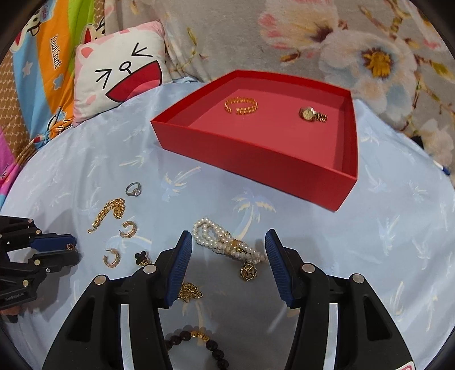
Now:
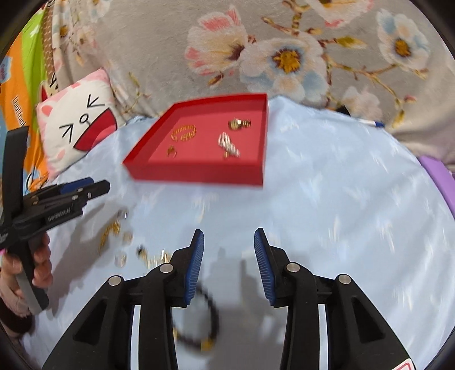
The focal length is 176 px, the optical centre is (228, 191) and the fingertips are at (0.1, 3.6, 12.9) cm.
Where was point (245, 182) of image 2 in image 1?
[313, 198]
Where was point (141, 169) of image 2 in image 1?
[175, 135]
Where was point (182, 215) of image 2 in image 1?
[214, 216]
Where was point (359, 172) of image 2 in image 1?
[427, 224]
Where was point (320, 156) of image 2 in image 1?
[397, 189]
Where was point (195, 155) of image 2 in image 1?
[252, 137]
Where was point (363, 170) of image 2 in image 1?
[431, 222]
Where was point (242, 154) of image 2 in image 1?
[314, 153]
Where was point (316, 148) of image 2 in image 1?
[395, 178]
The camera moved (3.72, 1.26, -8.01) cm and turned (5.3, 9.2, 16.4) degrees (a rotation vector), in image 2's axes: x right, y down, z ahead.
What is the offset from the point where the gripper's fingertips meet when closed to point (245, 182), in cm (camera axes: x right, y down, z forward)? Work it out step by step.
Same point in image 1: (313, 198)
Lens distortion: too large to triangulate
Estimated depth ≈ 24.6 cm
Right of the camera = (x - centre x) · depth / focal length = (245 - 228) · 24.6 / 176 = 2.4 cm
Down from the camera = (y - centre y) · depth / focal length = (182 - 191) · 24.6 / 176 = -1.3 cm
Offset = (right, down, depth) - fingertips = (2.4, -1.3, 24.6) - (0.1, 3.6, 12.9) = (2.3, -4.9, 11.7) cm
If I closed now, would that point be between the fingertips? no
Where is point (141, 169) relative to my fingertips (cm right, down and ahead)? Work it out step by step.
Same point in image 1: (175, 135)
Lens distortion: small
Corrected for the turn = (175, 135) rotated by (-5.3, -9.2, -16.4) degrees = (132, 171)
Shift in x = 132 - 141 = -9 px, too small to triangulate
Estimated depth ≈ 27.0 cm
Right of the camera ≈ -14.7 cm
Down from the camera ≈ -3.7 cm
Offset = (right, down, depth) - fingertips = (-14.7, -3.7, 27.0) - (0.1, 3.6, 12.9) = (-14.8, -7.3, 14.1) cm
If I closed now, would that point be between the fingertips? no
